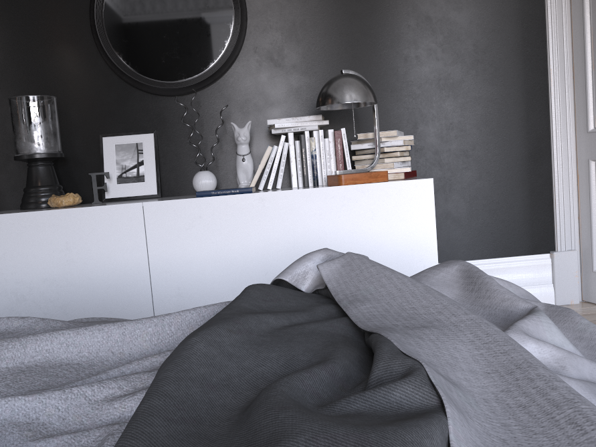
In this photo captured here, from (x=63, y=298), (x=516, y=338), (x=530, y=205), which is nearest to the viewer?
(x=516, y=338)

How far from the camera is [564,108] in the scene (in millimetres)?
3692

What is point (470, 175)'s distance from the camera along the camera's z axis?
12.1ft

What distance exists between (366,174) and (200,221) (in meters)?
0.88

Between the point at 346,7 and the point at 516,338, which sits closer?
the point at 516,338

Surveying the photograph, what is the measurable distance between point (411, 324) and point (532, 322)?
0.22m

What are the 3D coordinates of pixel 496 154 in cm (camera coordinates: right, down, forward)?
(123, -43, 370)

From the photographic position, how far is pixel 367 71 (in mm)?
3608

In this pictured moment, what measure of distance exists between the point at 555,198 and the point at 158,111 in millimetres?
2503

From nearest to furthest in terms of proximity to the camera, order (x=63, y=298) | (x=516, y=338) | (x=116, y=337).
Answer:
(x=516, y=338)
(x=116, y=337)
(x=63, y=298)

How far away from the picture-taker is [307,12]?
3.56 m

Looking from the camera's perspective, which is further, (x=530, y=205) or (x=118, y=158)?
(x=530, y=205)

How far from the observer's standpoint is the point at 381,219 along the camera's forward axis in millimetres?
3029

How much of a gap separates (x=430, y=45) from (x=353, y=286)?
8.99 ft

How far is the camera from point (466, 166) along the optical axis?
3.70 meters

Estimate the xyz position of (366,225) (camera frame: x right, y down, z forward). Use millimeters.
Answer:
(351, 12, 3027)

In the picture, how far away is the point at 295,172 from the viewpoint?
331cm

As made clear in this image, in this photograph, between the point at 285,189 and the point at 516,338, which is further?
the point at 285,189

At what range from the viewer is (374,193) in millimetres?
3014

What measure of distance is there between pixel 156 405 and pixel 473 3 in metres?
3.54

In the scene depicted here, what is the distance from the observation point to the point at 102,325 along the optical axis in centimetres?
111

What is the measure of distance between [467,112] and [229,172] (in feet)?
4.94

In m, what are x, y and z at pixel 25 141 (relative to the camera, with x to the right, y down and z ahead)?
(-1.50, -0.45, 3.24)
